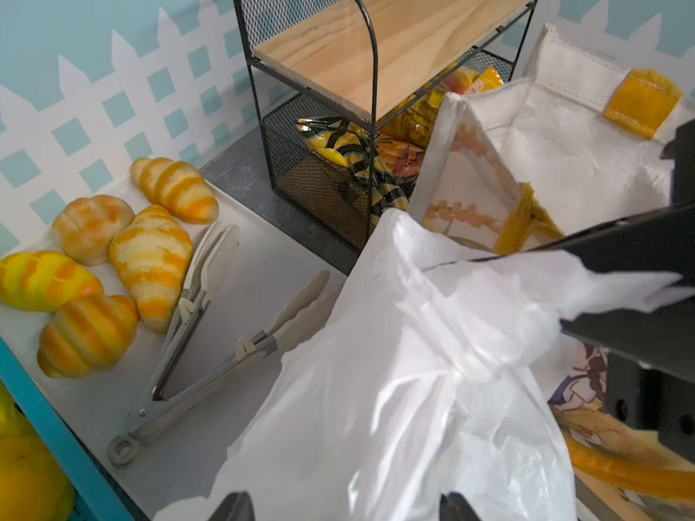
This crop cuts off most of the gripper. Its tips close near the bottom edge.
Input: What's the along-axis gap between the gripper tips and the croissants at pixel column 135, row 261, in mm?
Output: Looks like 308 mm.
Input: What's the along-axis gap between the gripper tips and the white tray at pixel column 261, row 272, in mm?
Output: Looks like 339 mm.
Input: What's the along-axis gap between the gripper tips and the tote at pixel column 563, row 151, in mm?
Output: Looks like 270 mm.
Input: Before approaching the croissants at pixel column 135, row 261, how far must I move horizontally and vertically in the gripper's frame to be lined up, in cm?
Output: The in-plane displacement from the gripper axis to the croissants at pixel column 135, row 261 amounts to 20.7 cm to the left and 6.0 cm down.
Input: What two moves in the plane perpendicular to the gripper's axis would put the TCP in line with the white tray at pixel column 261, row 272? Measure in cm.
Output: To center the white tray at pixel column 261, row 272 on the tool axis, the gripper moves 8.6 cm to the left and 8.6 cm down.
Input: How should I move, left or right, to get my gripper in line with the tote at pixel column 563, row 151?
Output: Right, as far as I can tell.
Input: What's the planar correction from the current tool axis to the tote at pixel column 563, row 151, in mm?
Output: The sideways and vertical offset from the gripper's axis to the tote at pixel column 563, row 151 is 184 mm to the right and 42 mm up.
